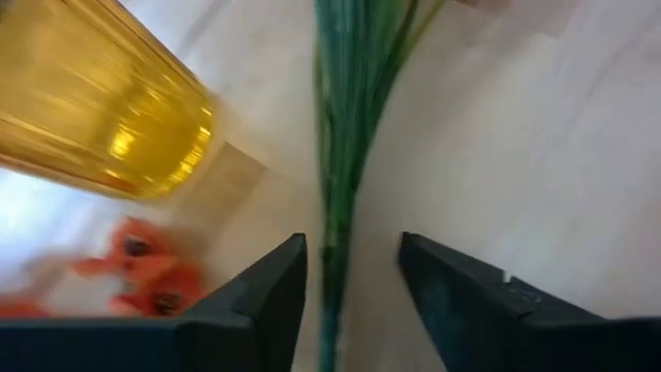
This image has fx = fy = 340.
the depth at the green flower stem at (347, 134)? Report lengths in cm. Leave out the unit. Answer: 10.5
The yellow vase at (98, 114) and the surface at (154, 185): which of them is farther from the lens? Answer: surface at (154, 185)
Give me the depth of the surface at (93, 281). Report lengths in cm. Leave out the unit. Answer: 13.1
What's the distance from my viewpoint to the surface at (151, 113)? Report lengths in cm. Leave out the unit. Answer: 11.4
How far apart are the surface at (636, 58) and the yellow vase at (98, 114) in real space, point to point? Report lengths in cm. Leave out the unit. Answer: 17.5
What's the z-distance of the surface at (102, 127) from the camera? Report lengths in cm. Leave out the unit. Answer: 10.0
